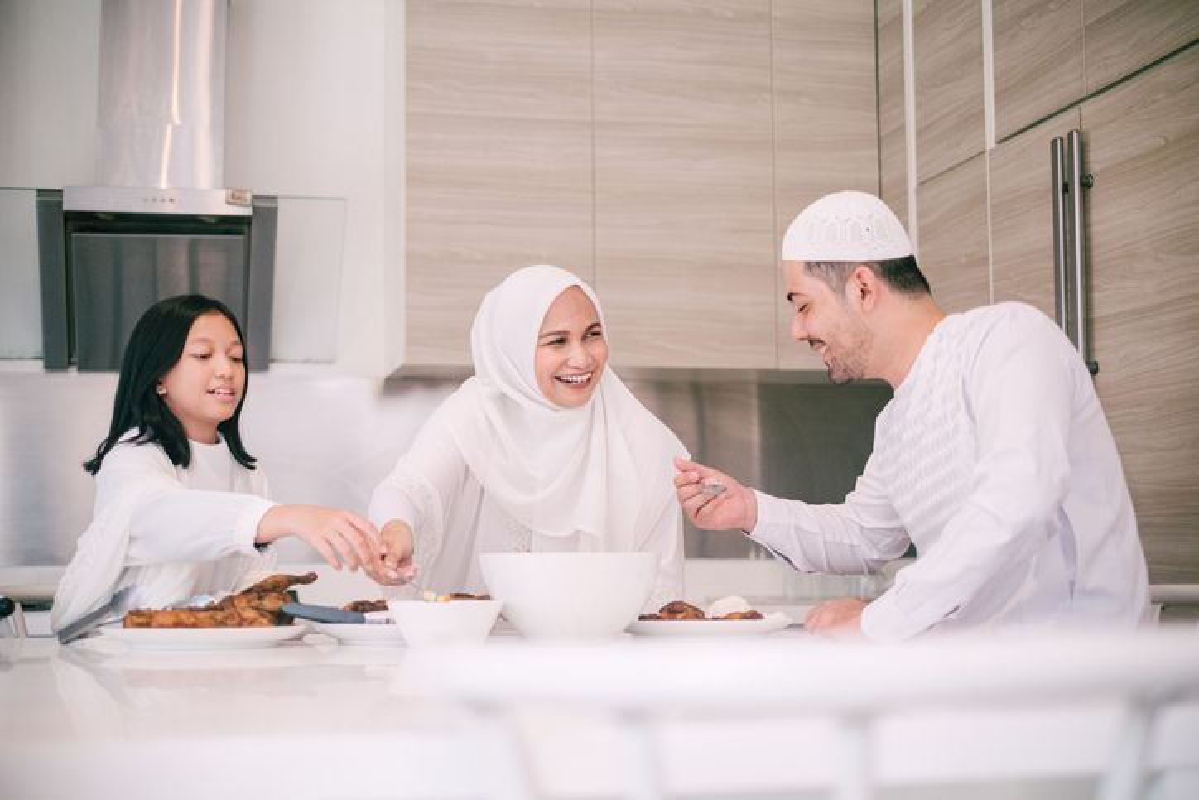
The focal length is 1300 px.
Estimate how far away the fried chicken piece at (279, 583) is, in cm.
166.1
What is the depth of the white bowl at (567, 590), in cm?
136.4
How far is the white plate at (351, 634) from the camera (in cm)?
147.8
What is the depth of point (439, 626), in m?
1.34
